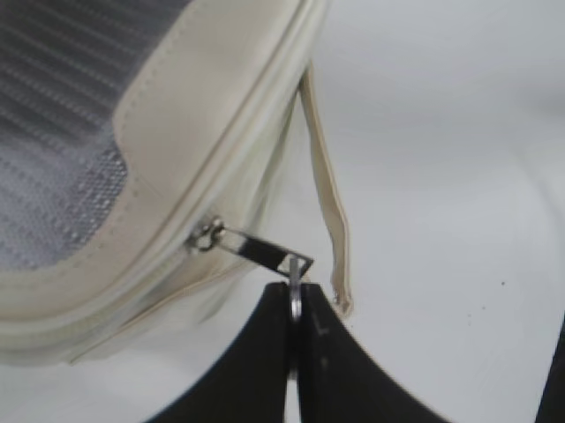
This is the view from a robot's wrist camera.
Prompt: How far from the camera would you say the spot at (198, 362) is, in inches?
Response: 9.3

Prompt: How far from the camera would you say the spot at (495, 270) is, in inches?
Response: 9.9

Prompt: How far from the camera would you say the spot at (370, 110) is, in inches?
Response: 11.1

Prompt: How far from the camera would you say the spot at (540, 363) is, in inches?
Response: 9.4

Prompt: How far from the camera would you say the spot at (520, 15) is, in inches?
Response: 12.0

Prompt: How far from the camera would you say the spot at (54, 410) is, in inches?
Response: 9.0

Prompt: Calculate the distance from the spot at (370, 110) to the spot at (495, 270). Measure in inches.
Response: 4.8

